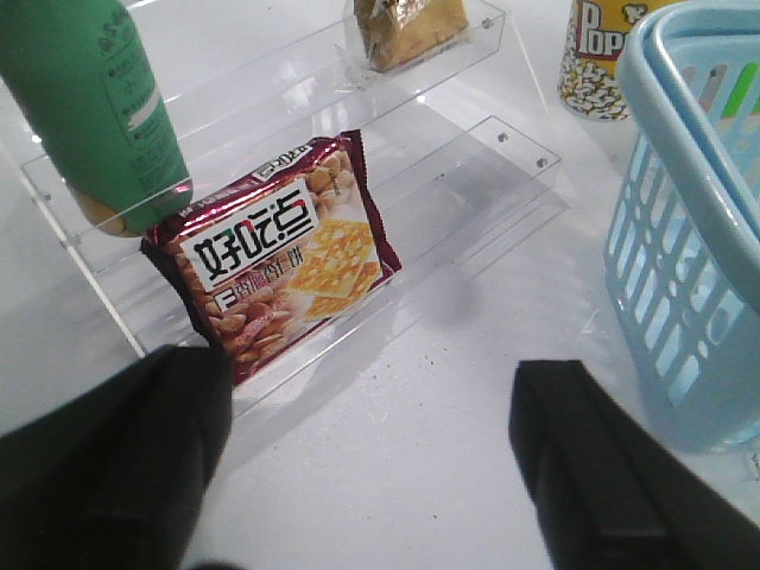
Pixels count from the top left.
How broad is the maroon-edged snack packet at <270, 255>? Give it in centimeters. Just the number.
13.4
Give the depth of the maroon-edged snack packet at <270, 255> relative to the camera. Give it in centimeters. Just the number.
34.5
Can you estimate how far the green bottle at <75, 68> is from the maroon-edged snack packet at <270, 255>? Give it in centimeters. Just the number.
13.7
